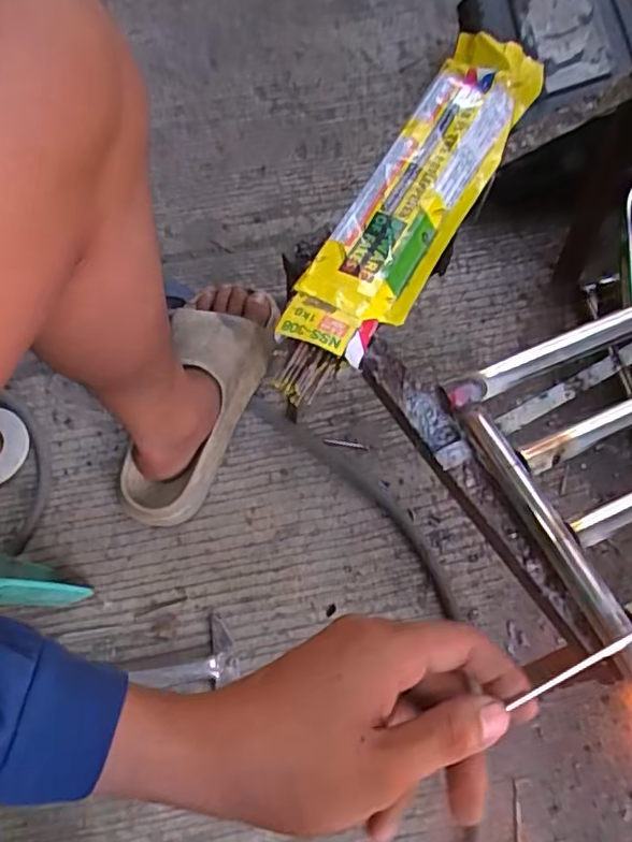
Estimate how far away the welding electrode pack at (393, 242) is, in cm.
50.5
